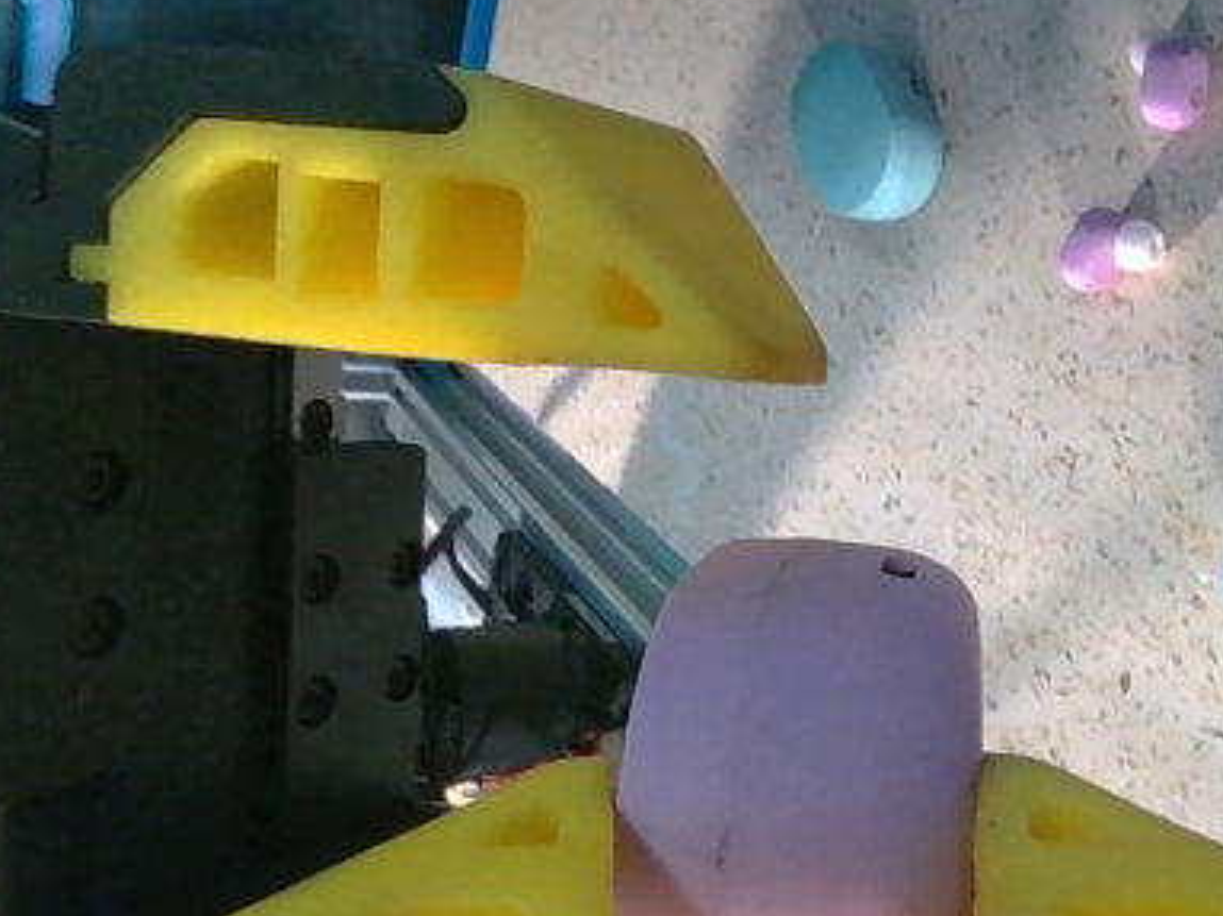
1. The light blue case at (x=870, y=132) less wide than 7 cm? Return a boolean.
True
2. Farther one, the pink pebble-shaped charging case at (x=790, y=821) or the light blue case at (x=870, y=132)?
Farther: the light blue case
